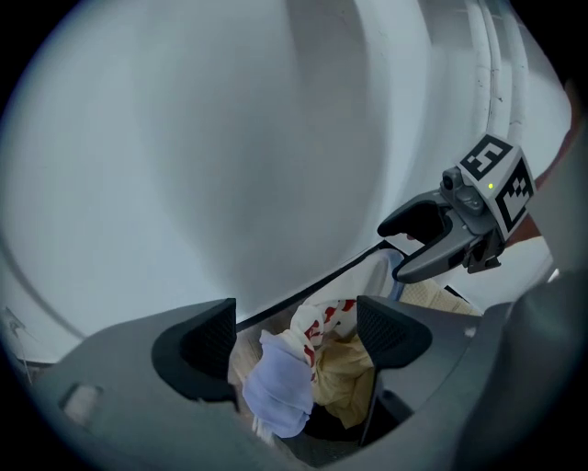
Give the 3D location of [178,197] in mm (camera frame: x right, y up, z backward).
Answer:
(-159, 48, -156)

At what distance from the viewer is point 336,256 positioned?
54.9cm

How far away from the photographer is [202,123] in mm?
126

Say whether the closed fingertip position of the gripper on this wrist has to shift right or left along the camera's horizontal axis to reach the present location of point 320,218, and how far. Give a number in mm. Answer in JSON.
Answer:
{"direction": "right", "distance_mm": 64}

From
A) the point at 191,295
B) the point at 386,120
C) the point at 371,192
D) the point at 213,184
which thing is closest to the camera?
the point at 213,184

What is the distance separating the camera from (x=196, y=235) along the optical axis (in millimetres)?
198

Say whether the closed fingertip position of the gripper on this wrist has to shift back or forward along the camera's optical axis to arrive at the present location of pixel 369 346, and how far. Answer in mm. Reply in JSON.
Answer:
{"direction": "back", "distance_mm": 29}

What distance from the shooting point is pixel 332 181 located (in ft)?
1.030

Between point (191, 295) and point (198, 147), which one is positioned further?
point (191, 295)

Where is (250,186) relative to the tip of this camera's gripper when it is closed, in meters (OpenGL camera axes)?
(-0.079, 0.128, -0.106)

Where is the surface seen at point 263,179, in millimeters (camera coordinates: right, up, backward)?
(-51, 88, -223)

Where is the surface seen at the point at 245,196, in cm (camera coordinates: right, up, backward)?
(-7.9, 5.9, -22.0)

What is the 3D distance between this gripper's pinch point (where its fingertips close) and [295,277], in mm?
355

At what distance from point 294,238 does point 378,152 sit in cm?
37.9

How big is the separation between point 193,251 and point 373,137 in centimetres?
51.3

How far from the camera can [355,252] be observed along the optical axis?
660mm

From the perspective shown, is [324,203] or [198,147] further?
[324,203]

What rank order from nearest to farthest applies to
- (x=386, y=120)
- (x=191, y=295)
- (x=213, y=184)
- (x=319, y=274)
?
1. (x=213, y=184)
2. (x=191, y=295)
3. (x=386, y=120)
4. (x=319, y=274)

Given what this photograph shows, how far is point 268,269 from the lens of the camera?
353mm

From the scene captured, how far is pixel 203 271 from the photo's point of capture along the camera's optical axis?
0.237m

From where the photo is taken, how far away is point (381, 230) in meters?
0.197

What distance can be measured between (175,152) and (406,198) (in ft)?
3.391

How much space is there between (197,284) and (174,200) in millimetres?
177

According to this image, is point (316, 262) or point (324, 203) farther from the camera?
point (316, 262)

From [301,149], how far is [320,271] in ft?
1.458

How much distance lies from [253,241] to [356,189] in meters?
0.337

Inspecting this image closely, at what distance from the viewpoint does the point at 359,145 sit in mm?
302
